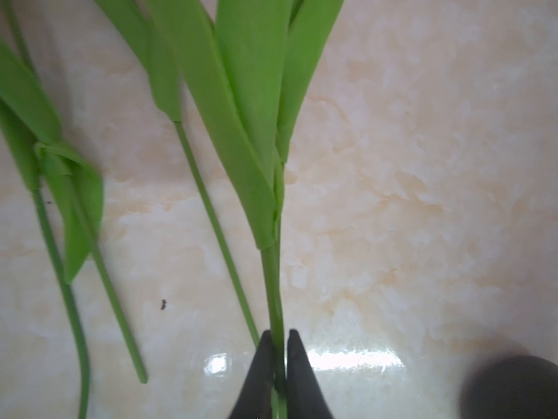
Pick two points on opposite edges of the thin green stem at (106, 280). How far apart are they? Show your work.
Real size ≈ 15.0 cm
Edges: (67, 176), (146, 382)
Size in pixels = sqrt((146 - 67)^2 + (382 - 176)^2) = 221 px
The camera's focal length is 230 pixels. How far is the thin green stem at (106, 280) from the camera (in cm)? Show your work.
Depth = focal length * real size / size in pixels = 230 * 15.0 / 221 = 15.6 cm
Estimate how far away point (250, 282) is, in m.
0.182
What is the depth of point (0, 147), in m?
0.162
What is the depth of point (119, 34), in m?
0.164
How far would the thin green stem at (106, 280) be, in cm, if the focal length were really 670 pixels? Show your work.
Depth = focal length * real size / size in pixels = 670 * 15.0 / 221 = 45.5 cm
